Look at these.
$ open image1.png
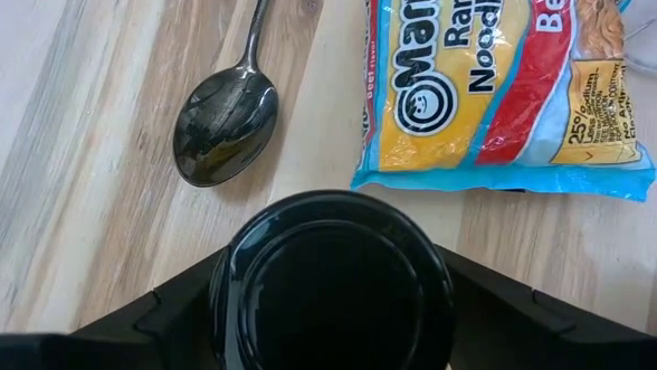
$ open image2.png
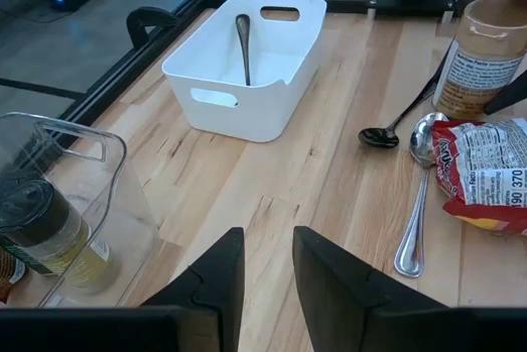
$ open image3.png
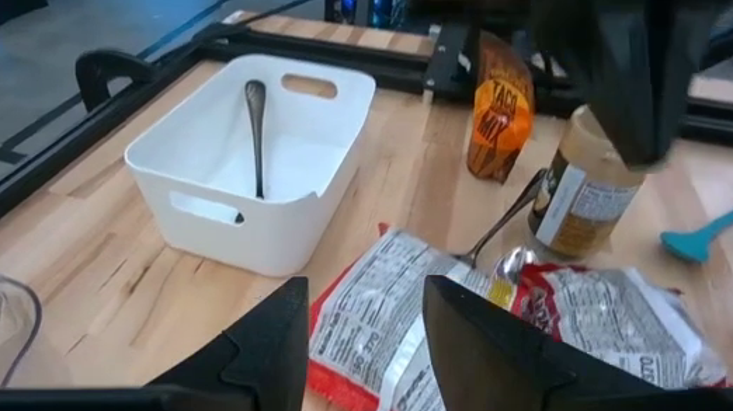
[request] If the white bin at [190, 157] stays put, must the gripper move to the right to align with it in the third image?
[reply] No
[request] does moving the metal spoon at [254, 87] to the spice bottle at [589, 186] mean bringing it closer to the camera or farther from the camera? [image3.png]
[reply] Closer
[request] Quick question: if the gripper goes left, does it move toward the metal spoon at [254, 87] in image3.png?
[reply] Yes
